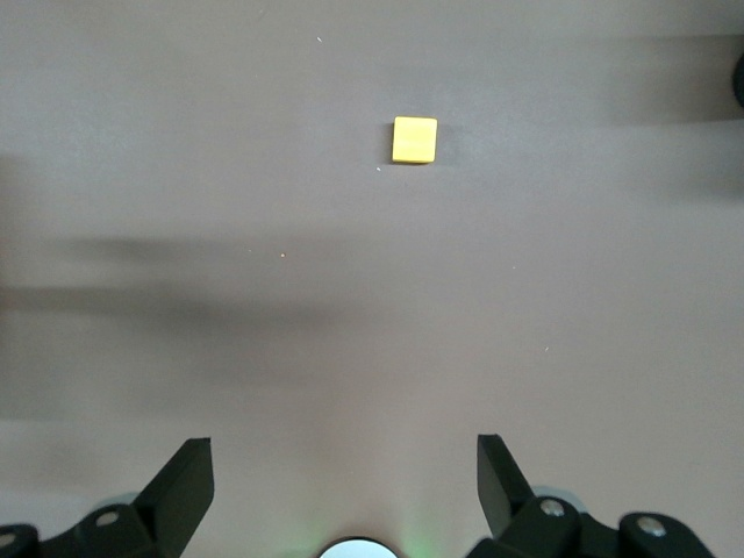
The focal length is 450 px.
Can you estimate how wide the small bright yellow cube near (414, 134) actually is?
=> Around 4.9 cm.
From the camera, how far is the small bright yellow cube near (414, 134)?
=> Around 52.8 cm.
